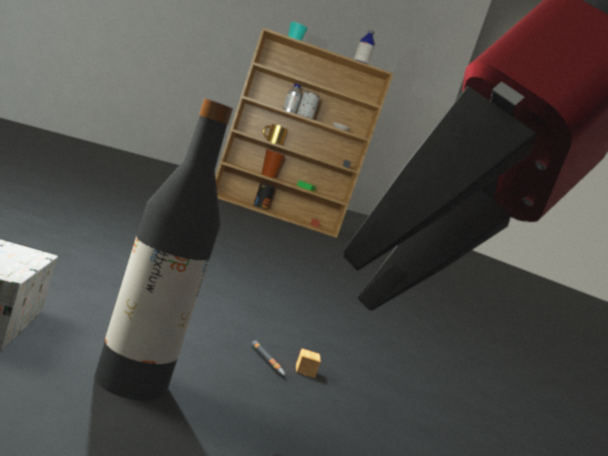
- measured distance the cube at 308,363 to the surface at 190,162: 35.0 centimeters
- the bottle at 166,269 depth from viewpoint: 54.9 centimeters
- range the pen at 268,358 to the bottle at 166,269: 27.8 centimeters
- more distant: the surface at 169,315 or the cube at 308,363: the cube at 308,363
- the pen at 268,358 distance from viewpoint: 77.7 centimeters
- farther item, the surface at 103,330 vs the surface at 123,289: the surface at 103,330
- the surface at 294,359 z-depth: 83.0 centimeters
- the surface at 188,312 camera distance: 57.9 centimeters
